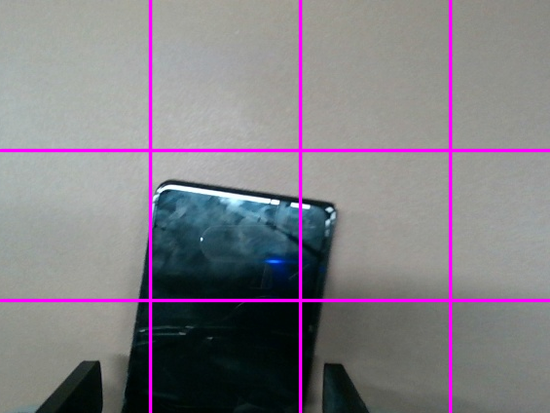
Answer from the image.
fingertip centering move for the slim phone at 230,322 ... Right by 0.6 centimeters, up by 2.5 centimeters
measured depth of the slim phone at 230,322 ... 15.4 centimeters
